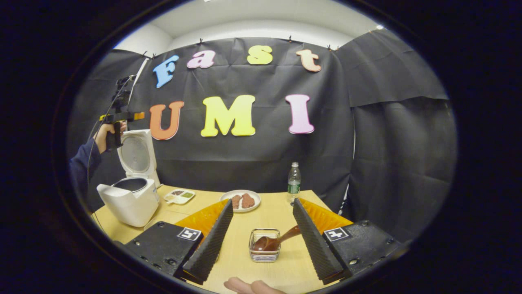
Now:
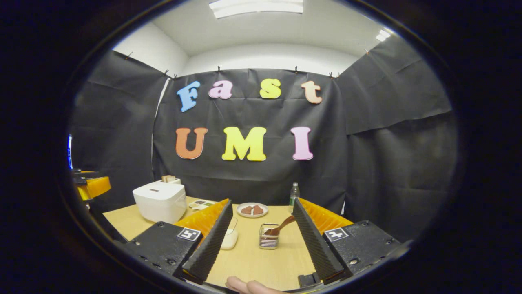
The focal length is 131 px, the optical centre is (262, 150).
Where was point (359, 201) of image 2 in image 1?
[366, 185]
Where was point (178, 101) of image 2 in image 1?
[154, 78]
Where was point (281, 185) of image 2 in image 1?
[276, 165]
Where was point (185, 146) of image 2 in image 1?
[159, 125]
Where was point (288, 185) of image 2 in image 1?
[284, 165]
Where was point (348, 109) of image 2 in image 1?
[351, 80]
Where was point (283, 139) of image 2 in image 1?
[276, 108]
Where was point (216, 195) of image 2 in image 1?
[197, 182]
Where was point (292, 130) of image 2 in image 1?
[287, 97]
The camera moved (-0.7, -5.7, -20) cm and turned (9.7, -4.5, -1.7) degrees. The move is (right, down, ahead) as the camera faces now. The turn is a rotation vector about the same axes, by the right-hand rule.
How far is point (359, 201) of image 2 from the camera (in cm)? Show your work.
In image 1: (366, 185)
Lens distortion: too large to triangulate
Depth by eye ~ 73.0 cm
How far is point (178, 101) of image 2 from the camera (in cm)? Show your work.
In image 1: (154, 78)
Lens distortion: too large to triangulate
Depth by eye ~ 100.1 cm
